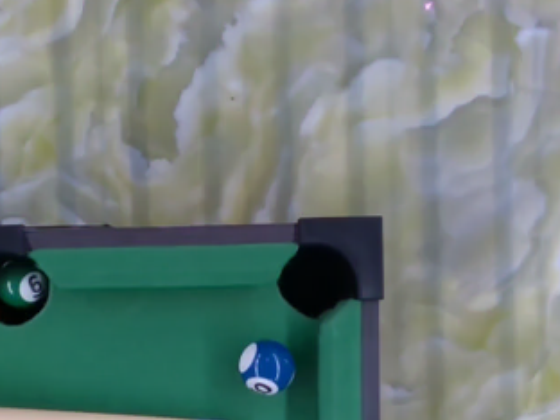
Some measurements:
**Question:** Determine whether the pool ball near 266,359 is wider than 5 centimeters.
A. No B. Yes
**Answer:** A

**Question:** How far away from the viewer does the pool ball near 266,359 sit?
A. 37 centimeters B. 9 centimeters C. 18 centimeters
**Answer:** A

